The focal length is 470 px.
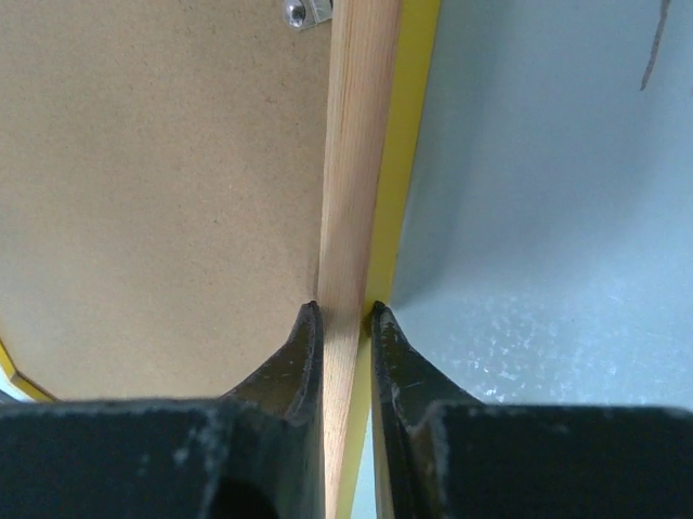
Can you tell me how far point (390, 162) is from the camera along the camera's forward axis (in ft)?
0.39

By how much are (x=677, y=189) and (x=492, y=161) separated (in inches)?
1.50

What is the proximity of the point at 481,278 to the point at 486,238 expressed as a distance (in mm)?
13

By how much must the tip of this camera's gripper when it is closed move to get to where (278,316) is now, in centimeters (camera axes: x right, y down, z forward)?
(-2.7, 0.3, 2.3)

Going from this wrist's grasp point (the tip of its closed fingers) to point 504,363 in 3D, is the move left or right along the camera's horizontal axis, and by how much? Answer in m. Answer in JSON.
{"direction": "right", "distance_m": 0.046}

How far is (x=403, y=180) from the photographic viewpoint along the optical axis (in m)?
0.12

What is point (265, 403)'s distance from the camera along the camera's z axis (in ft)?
0.25

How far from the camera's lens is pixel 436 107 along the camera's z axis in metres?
0.11

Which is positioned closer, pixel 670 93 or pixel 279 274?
pixel 670 93

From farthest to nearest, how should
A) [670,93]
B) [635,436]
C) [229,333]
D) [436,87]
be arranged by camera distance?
1. [229,333]
2. [436,87]
3. [670,93]
4. [635,436]

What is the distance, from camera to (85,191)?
0.657 feet

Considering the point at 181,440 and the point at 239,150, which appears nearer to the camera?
the point at 181,440

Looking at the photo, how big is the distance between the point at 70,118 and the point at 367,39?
0.447ft

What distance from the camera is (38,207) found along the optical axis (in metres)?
0.23

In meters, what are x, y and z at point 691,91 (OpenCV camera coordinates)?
(0.064, -0.031, 0.085)

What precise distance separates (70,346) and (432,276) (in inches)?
10.81

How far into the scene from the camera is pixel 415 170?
0.12m

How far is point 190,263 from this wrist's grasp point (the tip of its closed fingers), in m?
0.07

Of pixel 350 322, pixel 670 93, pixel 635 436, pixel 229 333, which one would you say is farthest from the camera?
pixel 229 333

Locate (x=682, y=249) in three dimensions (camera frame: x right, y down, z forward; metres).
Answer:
(0.073, -0.002, 0.099)

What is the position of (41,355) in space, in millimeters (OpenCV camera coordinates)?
(-232, 73, 355)

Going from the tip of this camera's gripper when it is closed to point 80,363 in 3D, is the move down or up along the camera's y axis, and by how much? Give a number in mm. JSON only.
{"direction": "down", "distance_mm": 53}

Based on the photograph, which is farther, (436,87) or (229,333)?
(229,333)

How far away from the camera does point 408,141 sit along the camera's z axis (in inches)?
4.62

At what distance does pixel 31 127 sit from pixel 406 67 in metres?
0.17

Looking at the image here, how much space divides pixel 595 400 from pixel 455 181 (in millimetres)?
75

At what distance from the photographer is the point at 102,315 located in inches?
9.99
